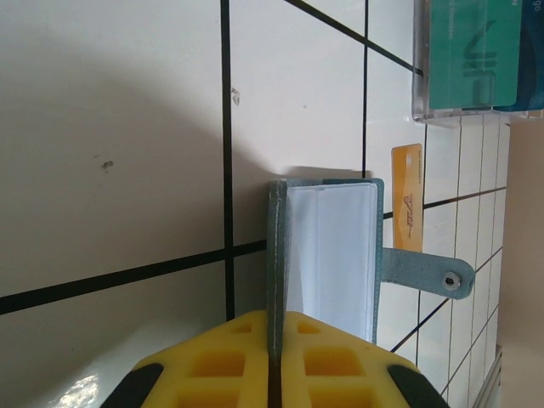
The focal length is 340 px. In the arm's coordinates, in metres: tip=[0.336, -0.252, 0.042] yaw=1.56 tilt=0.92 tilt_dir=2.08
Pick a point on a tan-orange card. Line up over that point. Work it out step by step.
Tan-orange card: at (406, 161)
Where the gripper would land: (203, 302)
Offset right in the image ≈ 0.171 m
Offset up in the image ≈ 0.058 m
Image right, in the arm's axes = (cos(yaw), sin(yaw)) = (cos(1.56), sin(1.56)) = (0.011, 1.000)
Image up, in the arm's axes = (-sin(yaw), cos(yaw)) = (-1.000, 0.011)
Move = offset right × image right + offset up × image up = 0.171 × (0.011, 1.000) + 0.058 × (-1.000, 0.011) = (-0.056, 0.172) m
Goal = tip + move = (0.336, -0.252) + (-0.056, 0.172) = (0.280, -0.080) m
Distance to move = √((-0.056)² + 0.172²) = 0.181 m
Lined up to begin with (within 0.02 m)? 0.181 ≥ 0.02, so no
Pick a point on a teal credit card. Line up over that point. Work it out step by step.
Teal credit card: at (474, 33)
Where the gripper would land: (203, 302)
Offset right in the image ≈ 0.192 m
Offset up in the image ≈ 0.142 m
Image right, in the arm's axes = (cos(yaw), sin(yaw)) = (cos(1.56), sin(1.56)) = (0.011, 1.000)
Image up, in the arm's axes = (-sin(yaw), cos(yaw)) = (-1.000, 0.011)
Move = offset right × image right + offset up × image up = 0.192 × (0.011, 1.000) + 0.142 × (-1.000, 0.011) = (-0.140, 0.194) m
Goal = tip + move = (0.336, -0.252) + (-0.140, 0.194) = (0.196, -0.058) m
Distance to move = √((-0.140)² + 0.194²) = 0.239 m
Lined up to begin with (within 0.02 m)? 0.239 ≥ 0.02, so no
